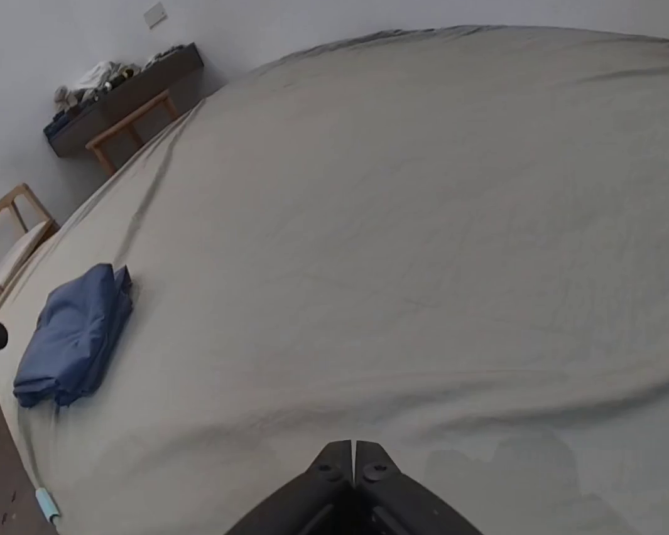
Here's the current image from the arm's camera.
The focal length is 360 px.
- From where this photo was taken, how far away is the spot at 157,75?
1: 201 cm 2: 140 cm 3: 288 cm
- 2
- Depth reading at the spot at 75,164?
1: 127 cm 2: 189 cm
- 2
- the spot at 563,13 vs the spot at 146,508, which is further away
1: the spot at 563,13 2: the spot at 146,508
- 1
